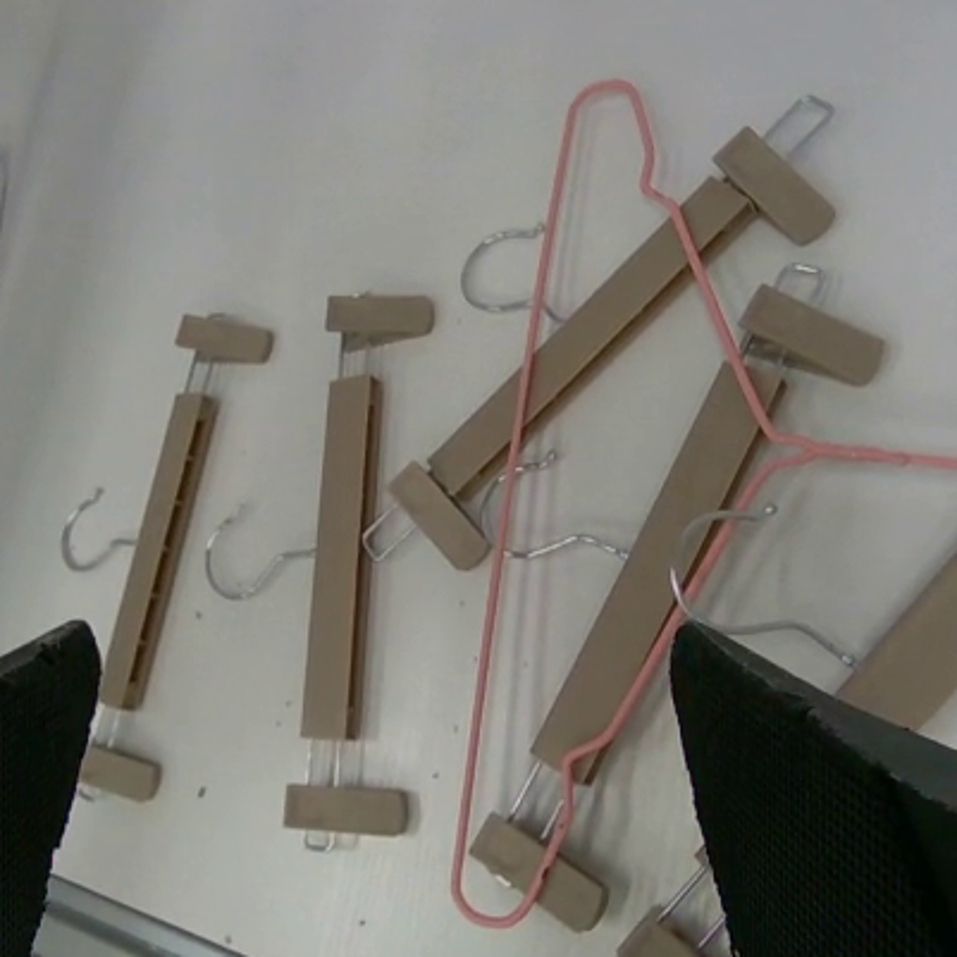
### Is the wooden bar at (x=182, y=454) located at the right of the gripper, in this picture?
No

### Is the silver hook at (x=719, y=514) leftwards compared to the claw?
No

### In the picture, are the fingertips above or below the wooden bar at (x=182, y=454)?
Below

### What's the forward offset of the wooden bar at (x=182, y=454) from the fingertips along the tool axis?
About 29.4 centimeters

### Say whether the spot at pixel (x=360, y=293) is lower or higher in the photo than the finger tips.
Higher

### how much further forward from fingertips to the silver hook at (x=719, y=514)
About 15.0 centimeters

